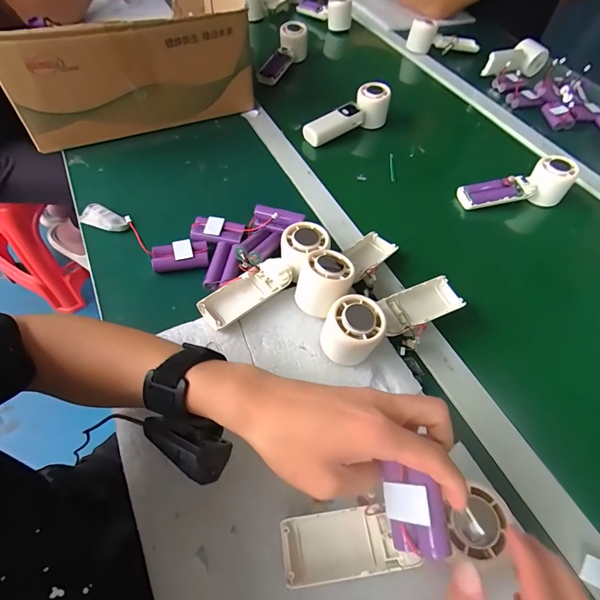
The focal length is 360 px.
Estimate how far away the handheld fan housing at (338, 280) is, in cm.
43.0
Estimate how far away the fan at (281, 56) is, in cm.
74.9
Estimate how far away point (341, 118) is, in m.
0.610
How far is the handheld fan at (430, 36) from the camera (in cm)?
83.6
